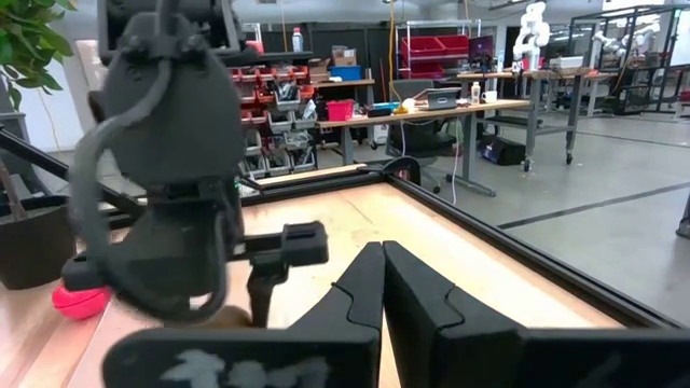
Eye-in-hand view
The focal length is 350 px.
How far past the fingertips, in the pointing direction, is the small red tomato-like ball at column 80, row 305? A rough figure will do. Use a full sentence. The approach-axis offset between the TCP and the small red tomato-like ball at column 80, row 305 is 21 cm.
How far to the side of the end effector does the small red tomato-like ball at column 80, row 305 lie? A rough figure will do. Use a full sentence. Lining my fingers up with the small red tomato-like ball at column 80, row 305 takes a sideways move of 30 cm to the left.
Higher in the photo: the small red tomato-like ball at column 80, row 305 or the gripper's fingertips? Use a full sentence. In the photo, the gripper's fingertips appear higher than the small red tomato-like ball at column 80, row 305.
